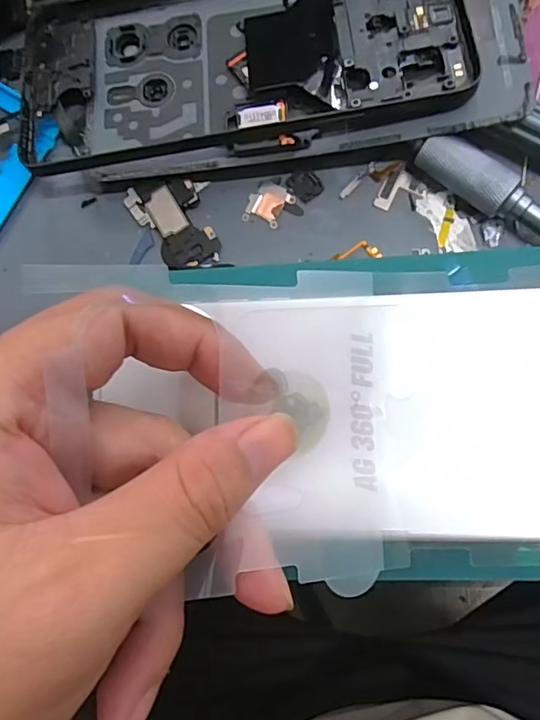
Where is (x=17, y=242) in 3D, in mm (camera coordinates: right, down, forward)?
(-102, -48, 214)

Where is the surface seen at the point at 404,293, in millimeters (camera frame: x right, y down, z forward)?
(42, -21, 166)

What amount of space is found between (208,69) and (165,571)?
7.07 inches

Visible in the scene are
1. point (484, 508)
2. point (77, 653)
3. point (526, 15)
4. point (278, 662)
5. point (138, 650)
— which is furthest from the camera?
point (278, 662)

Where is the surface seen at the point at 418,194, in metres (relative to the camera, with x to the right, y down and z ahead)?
(0.055, -0.062, 0.197)

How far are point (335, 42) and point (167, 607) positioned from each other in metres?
0.20

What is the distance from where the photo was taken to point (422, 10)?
0.19 meters

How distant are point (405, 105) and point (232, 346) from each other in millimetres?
105

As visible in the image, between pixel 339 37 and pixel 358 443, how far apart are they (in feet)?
0.47

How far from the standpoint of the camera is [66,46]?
20.9 centimetres

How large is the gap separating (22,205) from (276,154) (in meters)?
0.11

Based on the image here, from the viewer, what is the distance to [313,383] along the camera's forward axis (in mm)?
160

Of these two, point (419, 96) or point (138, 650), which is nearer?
point (138, 650)

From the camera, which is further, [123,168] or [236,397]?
[123,168]

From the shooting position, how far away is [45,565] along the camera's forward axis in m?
0.11

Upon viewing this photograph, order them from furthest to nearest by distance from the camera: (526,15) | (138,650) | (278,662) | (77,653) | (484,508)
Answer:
(278,662) > (526,15) > (484,508) > (138,650) > (77,653)

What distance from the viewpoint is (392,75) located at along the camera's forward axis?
0.603 feet

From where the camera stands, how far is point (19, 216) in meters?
0.21

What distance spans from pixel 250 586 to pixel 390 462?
5.7cm

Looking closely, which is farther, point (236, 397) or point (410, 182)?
point (410, 182)

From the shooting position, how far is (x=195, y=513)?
0.408ft

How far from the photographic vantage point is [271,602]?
14.7 centimetres

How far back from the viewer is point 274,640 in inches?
16.66
